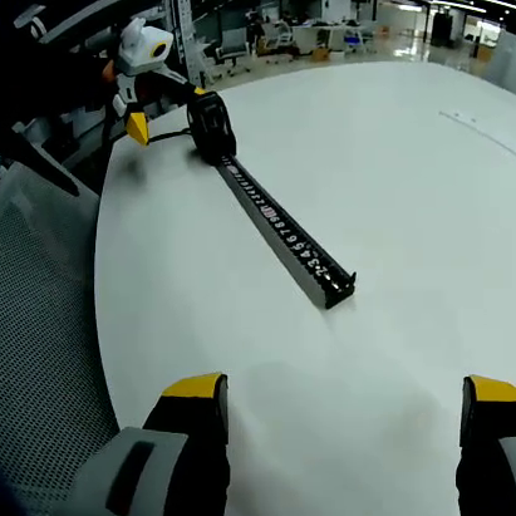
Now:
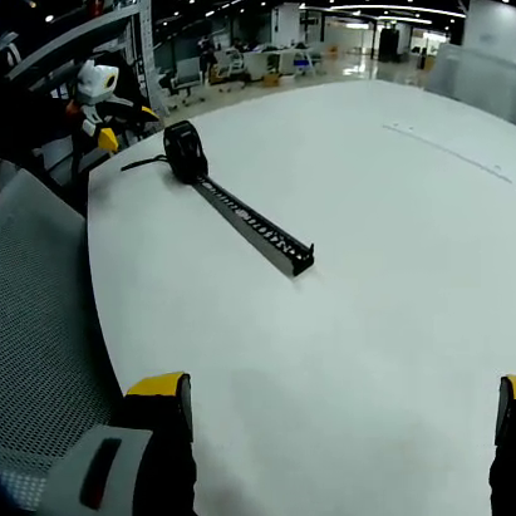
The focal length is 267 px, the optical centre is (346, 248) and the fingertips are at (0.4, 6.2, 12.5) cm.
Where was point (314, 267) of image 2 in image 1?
[352, 298]
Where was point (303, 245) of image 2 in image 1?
[342, 269]
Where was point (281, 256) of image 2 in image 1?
[313, 282]
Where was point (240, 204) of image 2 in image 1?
[268, 198]
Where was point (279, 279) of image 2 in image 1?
[306, 306]
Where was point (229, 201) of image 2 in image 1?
[255, 193]
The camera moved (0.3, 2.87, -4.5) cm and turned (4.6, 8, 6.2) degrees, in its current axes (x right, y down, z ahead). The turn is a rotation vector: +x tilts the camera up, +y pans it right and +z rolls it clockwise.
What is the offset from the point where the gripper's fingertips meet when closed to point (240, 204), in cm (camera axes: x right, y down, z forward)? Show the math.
In image 1: (268, 198)
Lens distortion: too large to triangulate
Depth ≈ 28.7 cm
Right of the camera ≈ -12.2 cm
Down from the camera ≈ -5.1 cm
Offset = (right, down, depth) - fingertips = (-12.2, -5.1, 28.7) - (0.4, 6.2, 12.5) = (-12.6, -11.3, 16.2) cm
Is that point where the fingertips would close? no
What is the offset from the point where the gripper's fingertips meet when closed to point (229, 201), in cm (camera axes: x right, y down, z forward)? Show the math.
In image 1: (255, 193)
Lens distortion: too large to triangulate
Depth ≈ 29.2 cm
Right of the camera ≈ -14.0 cm
Down from the camera ≈ -5.6 cm
Offset = (right, down, depth) - fingertips = (-14.0, -5.6, 29.2) - (0.4, 6.2, 12.5) = (-14.4, -11.8, 16.7) cm
Is that point where the fingertips would close? no
